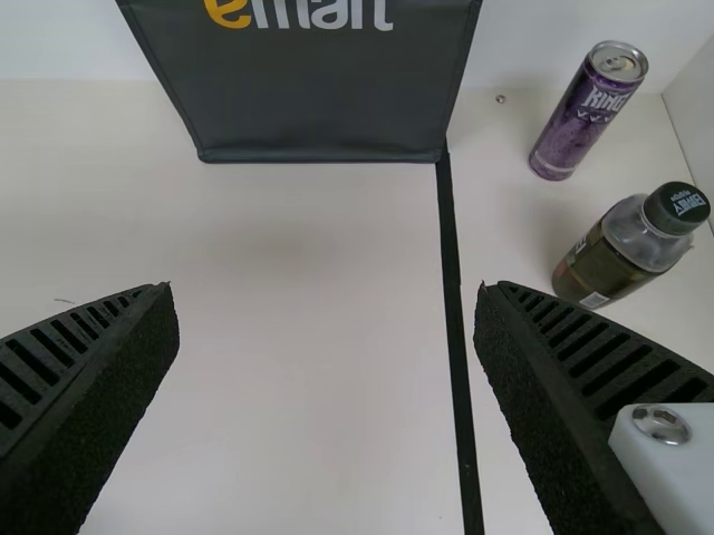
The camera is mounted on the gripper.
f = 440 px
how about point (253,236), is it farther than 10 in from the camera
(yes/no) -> yes
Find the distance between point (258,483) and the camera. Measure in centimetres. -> 38.5
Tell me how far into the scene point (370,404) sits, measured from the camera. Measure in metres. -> 0.416
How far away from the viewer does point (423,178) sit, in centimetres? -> 52.8
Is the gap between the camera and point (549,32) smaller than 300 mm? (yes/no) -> no
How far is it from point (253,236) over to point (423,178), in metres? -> 0.212
